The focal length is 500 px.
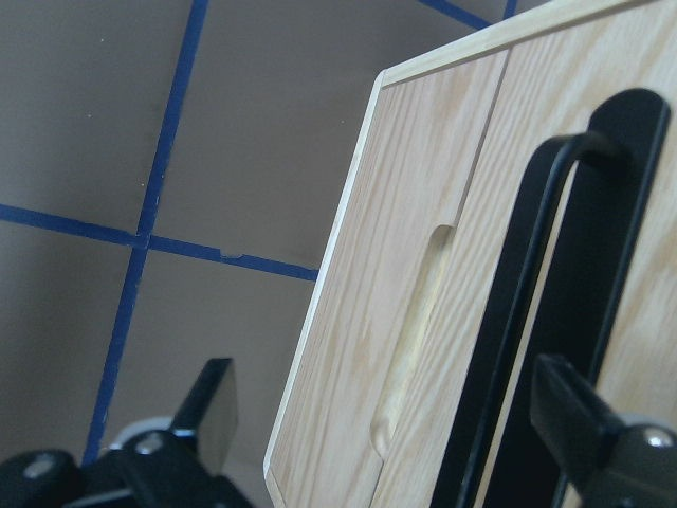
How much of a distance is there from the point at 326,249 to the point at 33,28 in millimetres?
238

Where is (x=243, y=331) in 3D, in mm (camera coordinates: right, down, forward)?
(-79, 61, 378)

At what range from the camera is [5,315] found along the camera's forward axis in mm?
319

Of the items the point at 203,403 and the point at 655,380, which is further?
the point at 655,380

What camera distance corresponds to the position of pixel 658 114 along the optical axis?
0.153 m

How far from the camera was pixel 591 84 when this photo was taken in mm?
184

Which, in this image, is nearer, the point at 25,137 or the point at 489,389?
the point at 489,389

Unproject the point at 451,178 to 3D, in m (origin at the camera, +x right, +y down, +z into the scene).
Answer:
(0.053, -0.038, 0.254)

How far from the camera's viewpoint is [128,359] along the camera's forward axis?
35.2cm

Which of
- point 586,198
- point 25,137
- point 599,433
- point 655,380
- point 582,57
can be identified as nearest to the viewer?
point 599,433

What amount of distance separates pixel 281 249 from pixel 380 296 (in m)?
0.113

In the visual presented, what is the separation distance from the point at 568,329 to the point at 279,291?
0.837 ft

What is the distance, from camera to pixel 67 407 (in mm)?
343

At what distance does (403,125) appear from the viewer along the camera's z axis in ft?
1.047

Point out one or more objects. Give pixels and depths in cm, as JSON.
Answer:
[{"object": "long black bar handle", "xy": [524, 308], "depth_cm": 15.2}, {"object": "finger-slot cutout", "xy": [418, 339], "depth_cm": 26.1}]

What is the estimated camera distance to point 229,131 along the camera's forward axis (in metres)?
0.350

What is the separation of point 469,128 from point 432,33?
7.10 inches

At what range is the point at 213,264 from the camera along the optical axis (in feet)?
1.186
